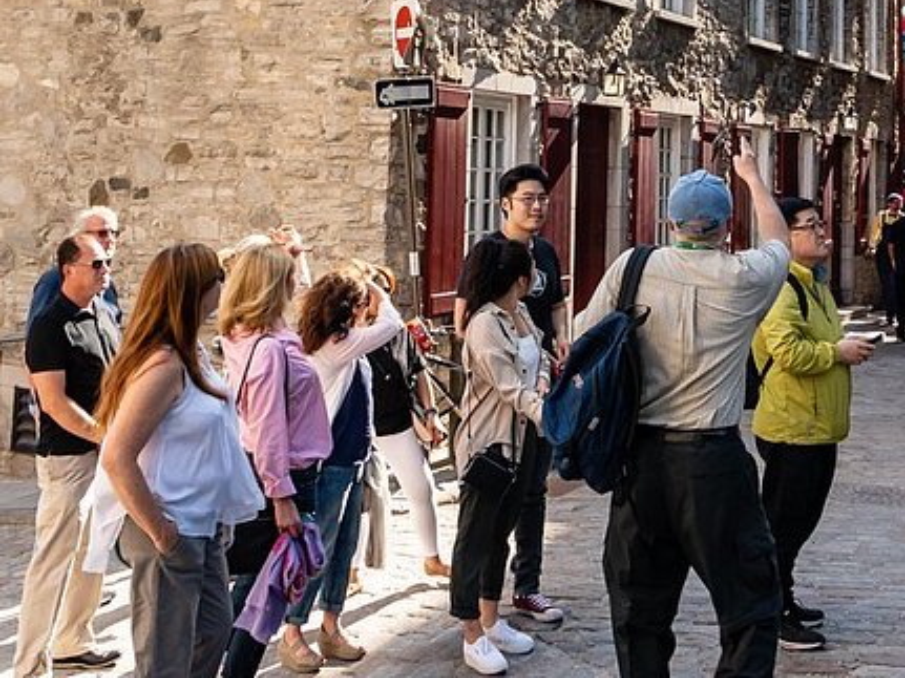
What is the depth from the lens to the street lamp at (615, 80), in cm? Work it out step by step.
Edge pixels: (616, 59), (615, 97)
Real size across the view ≈ 39.4 cm
Apparent size = √((616 - 615)² + (97 - 59)²) = 38 px
Focal length ≈ 1290 px
Depth = focal length × real size / apparent size = 1290 × 39.4 / 38 = 1337.5 cm
